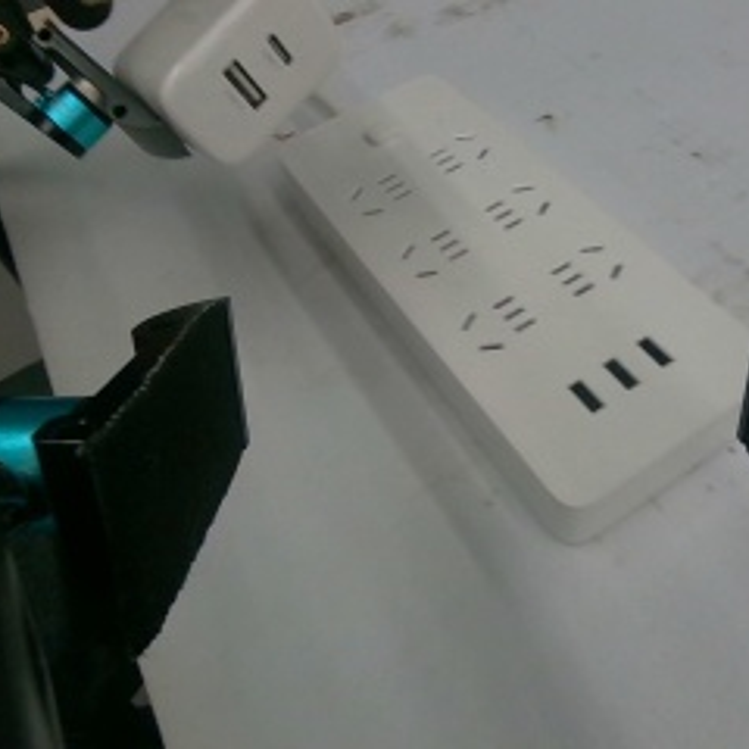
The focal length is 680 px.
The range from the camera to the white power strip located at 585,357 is twenty-two centimetres.
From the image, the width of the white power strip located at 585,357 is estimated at nine centimetres.
